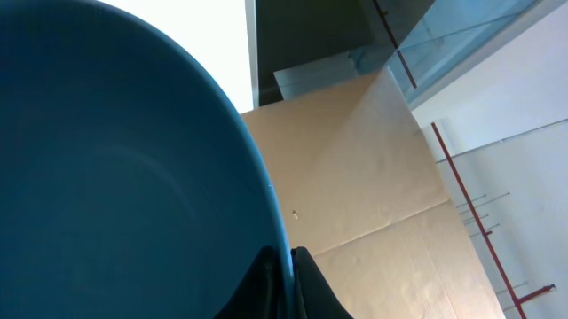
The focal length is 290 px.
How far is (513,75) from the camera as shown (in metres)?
1.55

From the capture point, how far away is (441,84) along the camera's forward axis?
63.24 inches

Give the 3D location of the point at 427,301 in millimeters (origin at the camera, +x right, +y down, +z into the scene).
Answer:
(346, 348, 701)

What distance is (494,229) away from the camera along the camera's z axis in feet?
8.88

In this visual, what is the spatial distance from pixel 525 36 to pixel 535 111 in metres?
0.83

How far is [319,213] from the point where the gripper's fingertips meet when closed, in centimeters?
64.4

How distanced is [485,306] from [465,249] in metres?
0.14

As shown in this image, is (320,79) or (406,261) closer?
(406,261)

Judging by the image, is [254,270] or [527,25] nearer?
[254,270]

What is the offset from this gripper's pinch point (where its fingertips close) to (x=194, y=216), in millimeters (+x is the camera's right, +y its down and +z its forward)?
(-39, -9, 31)

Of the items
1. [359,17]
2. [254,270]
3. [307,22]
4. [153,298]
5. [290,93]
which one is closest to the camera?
[254,270]

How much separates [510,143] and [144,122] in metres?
3.45

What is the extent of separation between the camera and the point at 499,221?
107.53 inches

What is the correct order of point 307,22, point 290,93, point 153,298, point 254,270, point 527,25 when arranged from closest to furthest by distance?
1. point 254,270
2. point 153,298
3. point 307,22
4. point 290,93
5. point 527,25

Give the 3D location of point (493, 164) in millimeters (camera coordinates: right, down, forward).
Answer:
(2080, 43, 2876)

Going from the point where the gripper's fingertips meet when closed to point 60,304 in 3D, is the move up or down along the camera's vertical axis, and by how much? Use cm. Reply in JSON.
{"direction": "down", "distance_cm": 3.2}

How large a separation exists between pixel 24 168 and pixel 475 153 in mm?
3443

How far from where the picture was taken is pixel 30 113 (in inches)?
4.91

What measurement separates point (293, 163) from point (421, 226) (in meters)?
0.37

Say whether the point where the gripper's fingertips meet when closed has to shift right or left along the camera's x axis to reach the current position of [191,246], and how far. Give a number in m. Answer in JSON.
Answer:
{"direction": "left", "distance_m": 0.041}

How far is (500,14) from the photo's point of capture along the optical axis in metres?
1.16

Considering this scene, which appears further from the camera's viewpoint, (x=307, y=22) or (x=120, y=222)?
(x=307, y=22)

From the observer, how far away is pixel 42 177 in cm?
13.1

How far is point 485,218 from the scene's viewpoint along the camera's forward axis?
2737 millimetres

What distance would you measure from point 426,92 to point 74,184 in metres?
1.83

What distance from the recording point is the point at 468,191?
110.28 inches

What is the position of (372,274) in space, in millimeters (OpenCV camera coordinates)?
(211, 281, 705)
